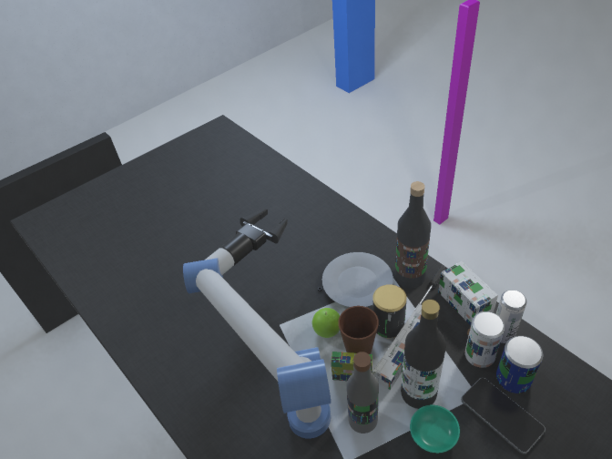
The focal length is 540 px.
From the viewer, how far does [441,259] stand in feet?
8.546

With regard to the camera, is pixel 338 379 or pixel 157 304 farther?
pixel 157 304

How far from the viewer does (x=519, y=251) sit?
8.511ft

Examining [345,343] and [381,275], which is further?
[381,275]

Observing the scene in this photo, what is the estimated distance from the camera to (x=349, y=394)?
995 millimetres

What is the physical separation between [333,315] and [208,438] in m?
0.360

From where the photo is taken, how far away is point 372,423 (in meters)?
1.058

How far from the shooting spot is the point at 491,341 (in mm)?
1080

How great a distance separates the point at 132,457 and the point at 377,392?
4.699 ft

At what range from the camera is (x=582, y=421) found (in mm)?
1054

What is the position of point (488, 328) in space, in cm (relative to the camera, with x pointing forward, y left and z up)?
(108.4, -37.2, -20.2)

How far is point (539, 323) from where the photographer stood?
7.551 ft

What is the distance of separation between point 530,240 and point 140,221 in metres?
1.910

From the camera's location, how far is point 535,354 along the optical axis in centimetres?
104.5

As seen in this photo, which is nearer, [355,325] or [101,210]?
[355,325]

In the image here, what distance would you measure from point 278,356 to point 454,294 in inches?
21.55

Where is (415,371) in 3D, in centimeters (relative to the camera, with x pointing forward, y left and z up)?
(100.7, -20.6, -26.6)
